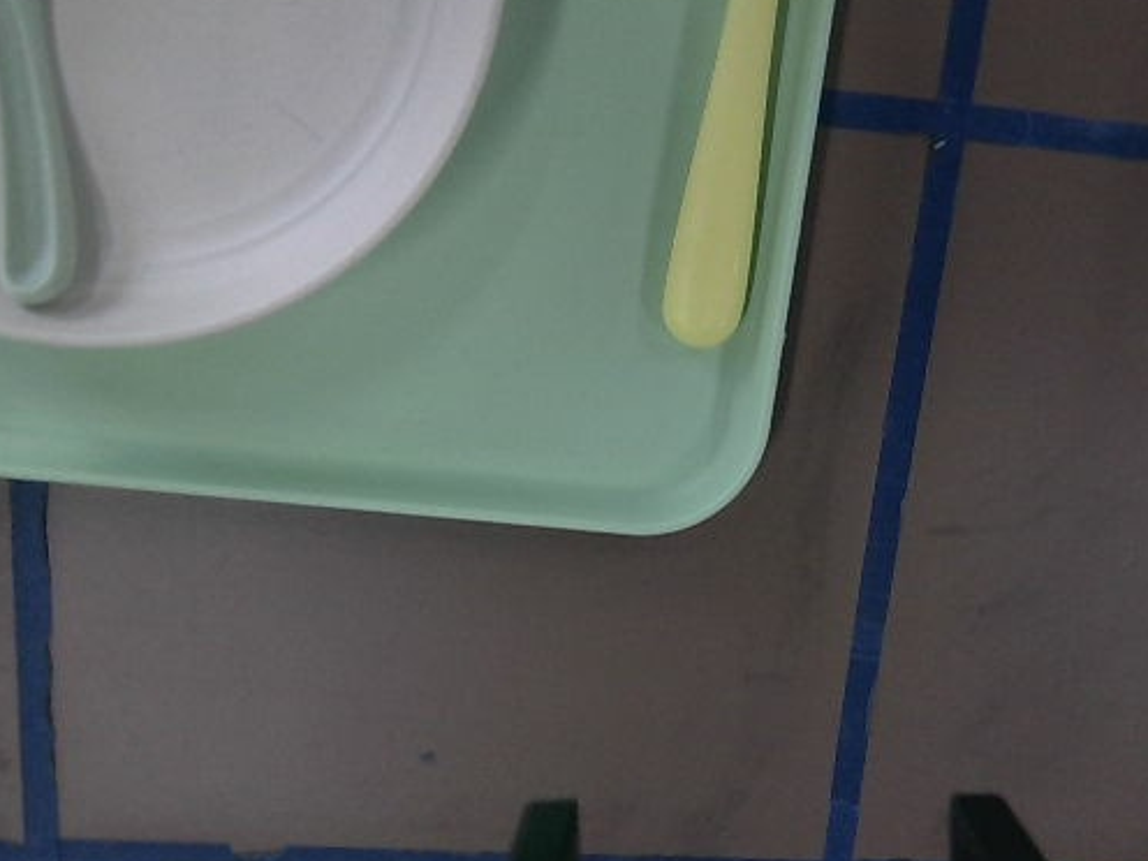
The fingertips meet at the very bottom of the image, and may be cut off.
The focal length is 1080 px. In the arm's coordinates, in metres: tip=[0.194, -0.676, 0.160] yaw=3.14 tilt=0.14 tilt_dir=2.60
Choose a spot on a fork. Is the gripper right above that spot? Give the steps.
Fork: pixel (707, 267)
Spot straight below the gripper: (665, 574)
Offset right in the image ≈ 0.013 m
Offset up in the image ≈ 0.088 m
Image right, in the arm's axes = (cos(yaw), sin(yaw)) = (cos(3.14), sin(3.14)) = (-1.000, 0.002)
Image up, in the arm's axes = (-sin(yaw), cos(yaw)) = (-0.002, -1.000)
Move = offset right × image right + offset up × image up = 0.013 × (-1.000, 0.002) + 0.088 × (-0.002, -1.000) = (-0.013, -0.088) m
Goal = tip + move = (0.194, -0.676) + (-0.013, -0.088) = (0.181, -0.764) m
Distance to move = √((-0.013)² + (-0.088)²) = 0.089 m
Lined up (within 0.02 m)? 0.089 ≥ 0.02, so no
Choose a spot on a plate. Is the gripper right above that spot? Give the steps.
Plate: pixel (274, 70)
Spot straight below the gripper: (665, 574)
Offset right in the image ≈ -0.095 m
Offset up in the image ≈ 0.140 m
Image right, in the arm's axes = (cos(yaw), sin(yaw)) = (cos(3.14), sin(3.14)) = (-1.000, 0.002)
Image up, in the arm's axes = (-sin(yaw), cos(yaw)) = (-0.002, -1.000)
Move = offset right × image right + offset up × image up = -0.095 × (-1.000, 0.002) + 0.140 × (-0.002, -1.000) = (0.095, -0.140) m
Goal = tip + move = (0.194, -0.676) + (0.095, -0.140) = (0.289, -0.816) m
Distance to move = √(0.095² + (-0.140)²) = 0.169 m
Lined up (within 0.02 m)? 0.169 ≥ 0.02, so no
